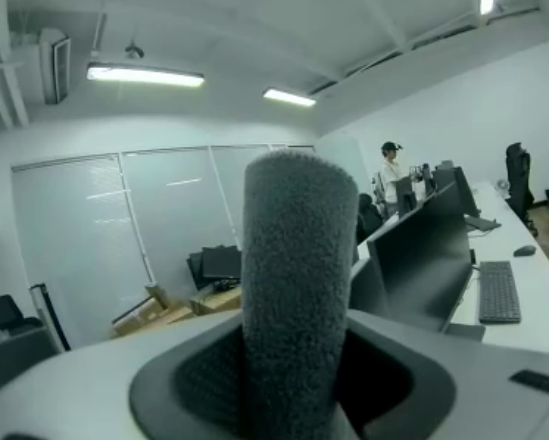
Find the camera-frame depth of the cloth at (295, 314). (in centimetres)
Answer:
About 7.7 centimetres from the camera.
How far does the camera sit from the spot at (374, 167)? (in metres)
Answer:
Roughly 4.043 metres.
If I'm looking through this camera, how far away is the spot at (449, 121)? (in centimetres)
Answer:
291.8 centimetres.
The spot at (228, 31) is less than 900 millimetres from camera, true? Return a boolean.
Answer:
false
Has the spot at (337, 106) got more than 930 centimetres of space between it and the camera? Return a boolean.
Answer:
false
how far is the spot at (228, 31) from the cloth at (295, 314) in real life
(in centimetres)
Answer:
I get 303.6 centimetres.
